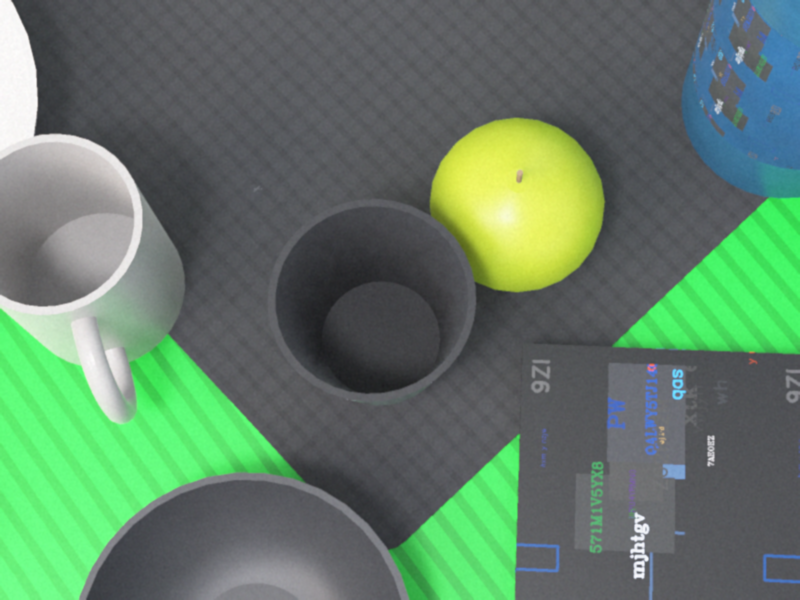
How much is the distance from the point at [563, 229] to the mug at [76, 253]?
[a] 31 centimetres [b] 45 centimetres [c] 22 centimetres [d] 64 centimetres
c
Tell me how far into the scene the cup at [372, 301] sits, measured from the camera.
[a] 235 centimetres [b] 40 centimetres [c] 130 centimetres [d] 72 centimetres
d
How far is the mug at [76, 253] from me, looking through this camera?
[a] 44 centimetres [b] 73 centimetres
b
How far away from the viewer does the point at [129, 304] sit?
[a] 66 centimetres [b] 40 centimetres
a
distance from camera to the point at [563, 229]?
[a] 42 centimetres [b] 67 centimetres [c] 27 centimetres
b
How far is the point at [782, 308] from where the picture was taken?
[a] 310 centimetres [b] 72 centimetres [c] 149 centimetres
b
Tell me the distance from the camera to the point at [622, 439].
[a] 104 centimetres [b] 70 centimetres
b
